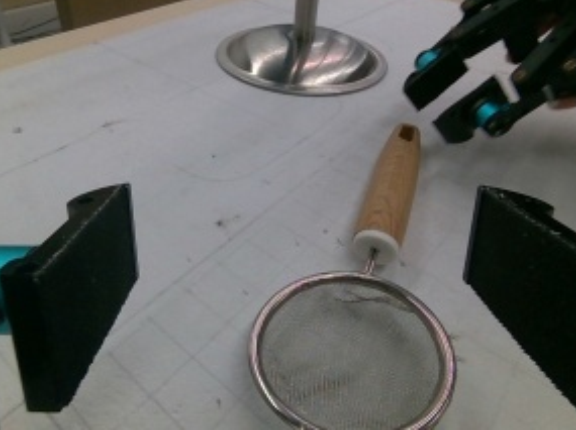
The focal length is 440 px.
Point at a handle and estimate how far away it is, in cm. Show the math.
Position in the image: (385, 212)
Edge pixels: (368, 186), (410, 199)
Span in the image = √((410 - 368)² + (199 - 186)²) = 44 px
True span ≈ 2.2 cm
Depth = focal length × true span / span in the image = 440 × 2.2 / 44 = 22.0 cm
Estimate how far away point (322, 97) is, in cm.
33.1
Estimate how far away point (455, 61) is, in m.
0.265
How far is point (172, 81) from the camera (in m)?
0.341
